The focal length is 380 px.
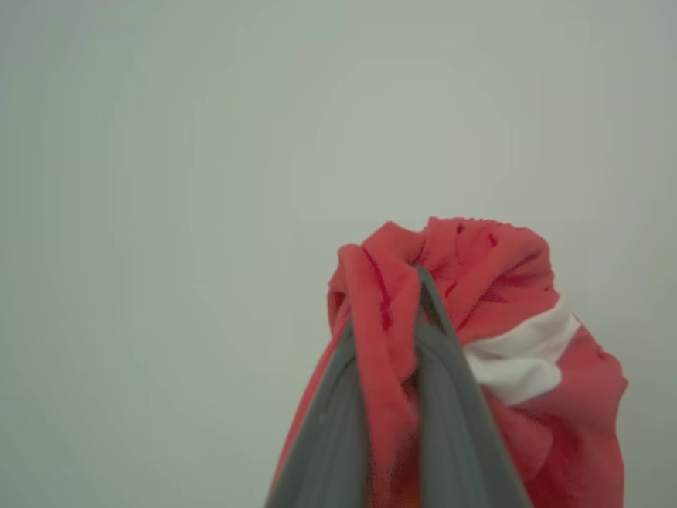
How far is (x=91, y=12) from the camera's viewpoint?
41.8 centimetres

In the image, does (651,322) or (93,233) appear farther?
(93,233)

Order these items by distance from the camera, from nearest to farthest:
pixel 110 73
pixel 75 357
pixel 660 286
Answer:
pixel 660 286, pixel 110 73, pixel 75 357

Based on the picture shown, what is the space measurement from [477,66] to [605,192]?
0.19 m

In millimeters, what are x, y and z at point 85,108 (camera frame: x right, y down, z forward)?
(-266, -153, 426)

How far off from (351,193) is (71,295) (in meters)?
0.35

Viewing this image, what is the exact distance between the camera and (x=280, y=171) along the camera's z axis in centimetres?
41.1

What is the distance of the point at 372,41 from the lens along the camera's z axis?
1.266ft

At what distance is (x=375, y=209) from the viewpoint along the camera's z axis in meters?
0.40

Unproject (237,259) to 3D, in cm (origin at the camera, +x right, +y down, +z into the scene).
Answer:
(-11.2, 0.7, 43.7)

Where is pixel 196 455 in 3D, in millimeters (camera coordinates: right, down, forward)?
(-173, 246, 466)

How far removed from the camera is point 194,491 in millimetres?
471

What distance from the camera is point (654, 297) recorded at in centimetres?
35.5

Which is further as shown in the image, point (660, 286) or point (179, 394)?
point (179, 394)

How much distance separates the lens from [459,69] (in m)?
0.37

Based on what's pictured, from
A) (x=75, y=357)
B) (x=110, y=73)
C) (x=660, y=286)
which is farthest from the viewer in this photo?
(x=75, y=357)

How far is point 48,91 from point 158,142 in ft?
0.42

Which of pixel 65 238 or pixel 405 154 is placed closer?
pixel 405 154

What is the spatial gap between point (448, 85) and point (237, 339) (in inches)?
14.32

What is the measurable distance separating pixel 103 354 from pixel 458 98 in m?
0.50

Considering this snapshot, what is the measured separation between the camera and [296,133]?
40.3 centimetres

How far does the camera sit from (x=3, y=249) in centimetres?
44.6

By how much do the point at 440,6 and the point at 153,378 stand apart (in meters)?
0.53
